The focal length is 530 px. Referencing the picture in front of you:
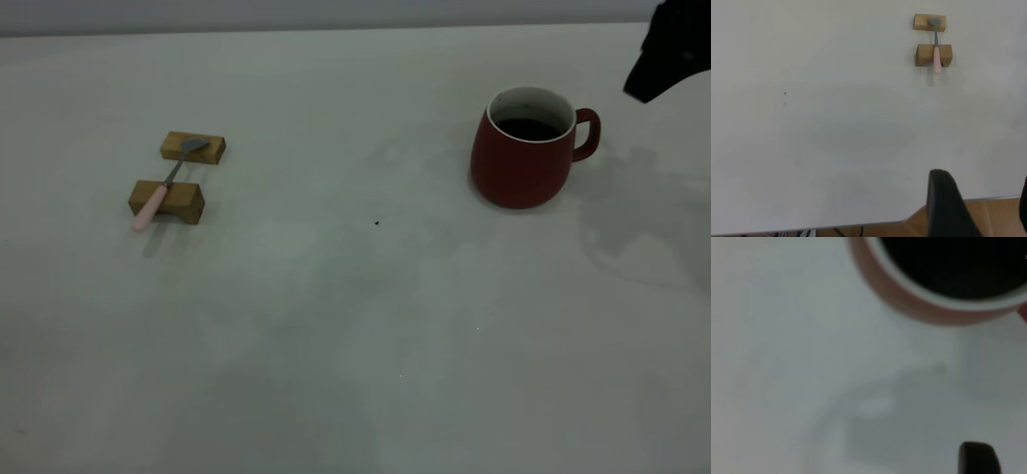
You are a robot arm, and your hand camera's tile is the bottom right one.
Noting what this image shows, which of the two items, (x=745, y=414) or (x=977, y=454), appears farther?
(x=745, y=414)

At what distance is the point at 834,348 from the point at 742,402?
55 mm

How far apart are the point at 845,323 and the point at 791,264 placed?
42 mm

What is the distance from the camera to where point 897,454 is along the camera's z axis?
0.932ft

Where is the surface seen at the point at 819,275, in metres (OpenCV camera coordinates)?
(-0.026, -0.042, 0.278)

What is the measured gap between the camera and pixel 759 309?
279 mm

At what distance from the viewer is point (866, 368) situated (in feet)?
0.923

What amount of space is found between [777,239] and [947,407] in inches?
4.94

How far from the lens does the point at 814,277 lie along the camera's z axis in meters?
0.278

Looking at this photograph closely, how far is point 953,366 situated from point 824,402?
0.071 metres

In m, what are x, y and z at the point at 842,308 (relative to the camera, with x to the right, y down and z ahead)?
(-0.014, -0.025, 0.280)

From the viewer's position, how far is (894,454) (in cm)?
28.4

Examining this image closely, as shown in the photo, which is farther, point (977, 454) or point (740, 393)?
point (740, 393)

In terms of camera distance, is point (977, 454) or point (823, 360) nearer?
point (977, 454)

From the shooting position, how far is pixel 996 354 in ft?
0.925

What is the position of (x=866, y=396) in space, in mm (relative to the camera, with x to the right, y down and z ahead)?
(-1, 22, 282)

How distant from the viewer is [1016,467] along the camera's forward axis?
0.285 m

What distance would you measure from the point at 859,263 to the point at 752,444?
4.29 inches

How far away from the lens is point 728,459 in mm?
282

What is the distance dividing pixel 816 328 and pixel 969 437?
0.326ft

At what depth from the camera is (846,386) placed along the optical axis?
282mm
